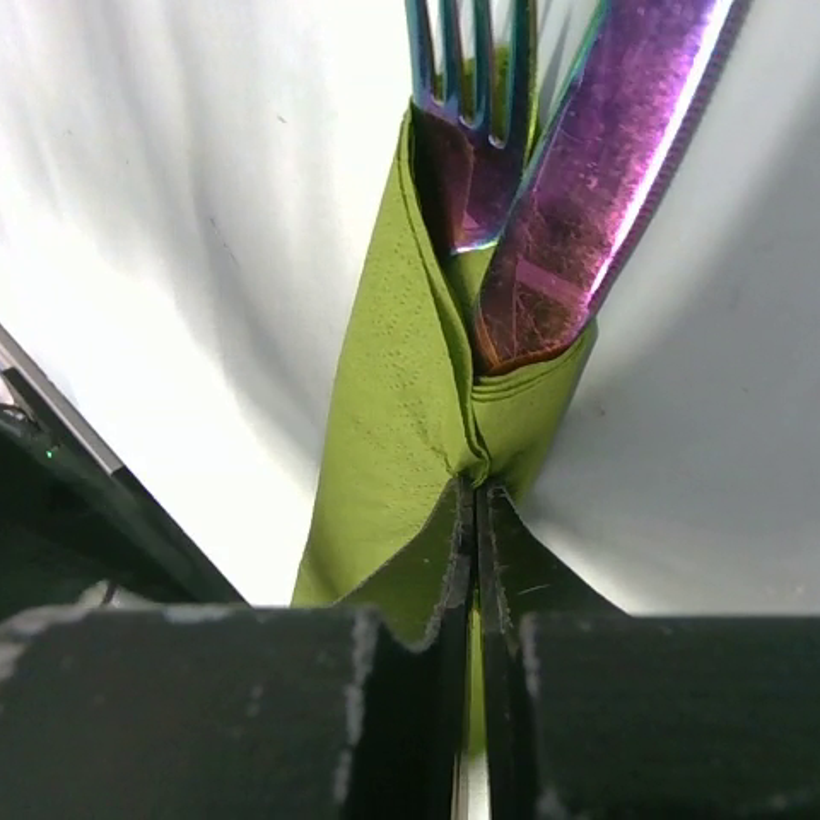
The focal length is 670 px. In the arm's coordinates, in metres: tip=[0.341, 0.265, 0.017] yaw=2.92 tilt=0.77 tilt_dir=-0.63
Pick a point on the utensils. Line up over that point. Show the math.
Utensils: pixel (561, 222)
Where the gripper would land: (495, 476)
Error right in the image ~ 0.022 m
Error up in the image ~ 0.067 m
Image right, in the arm's axes = (cos(yaw), sin(yaw)) = (cos(2.92), sin(2.92)) = (-0.976, 0.220)
Image up, in the arm's axes = (-sin(yaw), cos(yaw)) = (-0.220, -0.976)
Move = error right * image right + error up * image up = 0.022 * (-0.976, 0.220) + 0.067 * (-0.220, -0.976) = (-0.036, -0.061) m
New position = tip + move = (0.341, 0.265) + (-0.036, -0.061) = (0.305, 0.204) m
Distance to move = sqrt((-0.036)**2 + (-0.061)**2) = 0.071 m
Already lined up (within 0.02 m)? 0.071 >= 0.02, so no
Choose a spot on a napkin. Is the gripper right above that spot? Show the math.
Napkin: pixel (381, 429)
Where the gripper would land: (495, 476)
Error right in the image ~ -0.025 m
Error up in the image ~ 0.009 m
Image right, in the arm's axes = (cos(yaw), sin(yaw)) = (cos(2.92), sin(2.92)) = (-0.976, 0.220)
Image up, in the arm's axes = (-sin(yaw), cos(yaw)) = (-0.220, -0.976)
Move = error right * image right + error up * image up = -0.025 * (-0.976, 0.220) + 0.009 * (-0.220, -0.976) = (0.022, -0.014) m
New position = tip + move = (0.341, 0.265) + (0.022, -0.014) = (0.363, 0.251) m
Distance to move = sqrt(0.022**2 + (-0.014)**2) = 0.026 m
Lined up (within 0.02 m)? 0.026 >= 0.02, so no
